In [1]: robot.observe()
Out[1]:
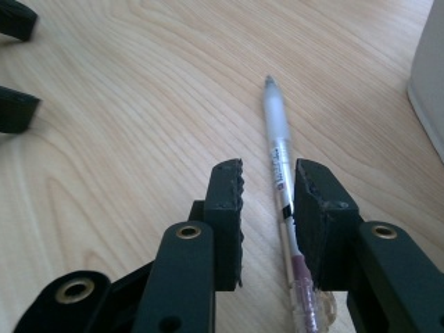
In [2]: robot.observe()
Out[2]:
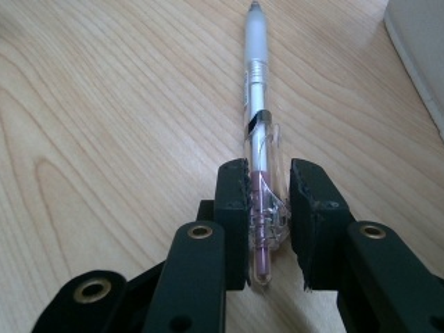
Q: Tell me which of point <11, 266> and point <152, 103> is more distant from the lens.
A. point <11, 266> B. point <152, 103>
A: B.
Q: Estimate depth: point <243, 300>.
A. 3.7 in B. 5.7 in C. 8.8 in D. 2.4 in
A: A.
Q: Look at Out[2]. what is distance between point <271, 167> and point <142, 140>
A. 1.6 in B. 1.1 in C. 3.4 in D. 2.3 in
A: D.
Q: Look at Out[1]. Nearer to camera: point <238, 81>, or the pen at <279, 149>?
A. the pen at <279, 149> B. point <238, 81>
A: A.
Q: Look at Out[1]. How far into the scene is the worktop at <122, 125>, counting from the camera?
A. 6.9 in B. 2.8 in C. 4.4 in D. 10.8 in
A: A.
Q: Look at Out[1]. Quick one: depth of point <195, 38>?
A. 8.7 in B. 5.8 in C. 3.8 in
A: A.
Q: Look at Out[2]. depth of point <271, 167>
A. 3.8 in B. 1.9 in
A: A.
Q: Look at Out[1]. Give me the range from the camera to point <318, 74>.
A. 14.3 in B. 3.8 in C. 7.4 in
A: C.
